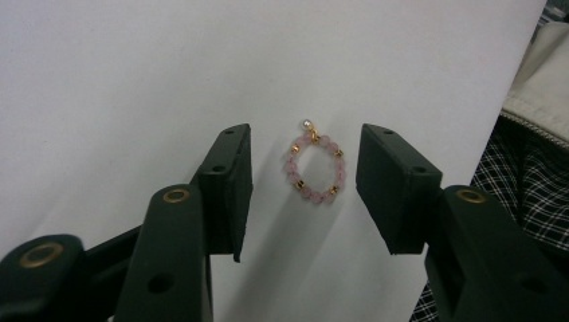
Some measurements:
### Taking the surface at (66, 69) as the reference, how far behind it is the surface at (520, 23) in depth in cm?
2.8 cm.

### Where along the depth axis is the surface at (430, 120), counting from the camera in cm?
13.4 cm.

### Find the distance between the surface at (62, 23) and the camera. Answer in cm.
12.9 cm.

### Determine whether the surface at (262, 103) is positioned at a distance of less than 30 cm from the camera. Write 1 for yes and 0 for no.
1

### Distance of the surface at (317, 67) from the lens in cm?
13.5 cm.

